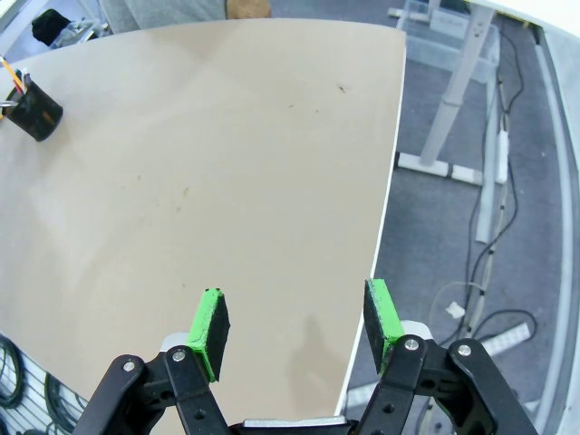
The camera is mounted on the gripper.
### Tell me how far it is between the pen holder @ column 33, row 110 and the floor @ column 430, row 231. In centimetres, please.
126.7 cm

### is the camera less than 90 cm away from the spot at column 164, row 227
Yes

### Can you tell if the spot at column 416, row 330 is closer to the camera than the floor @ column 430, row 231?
Yes

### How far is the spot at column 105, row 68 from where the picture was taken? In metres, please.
0.490 m

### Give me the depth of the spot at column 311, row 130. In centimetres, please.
36.9 cm

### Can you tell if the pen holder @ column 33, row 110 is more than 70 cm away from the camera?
No

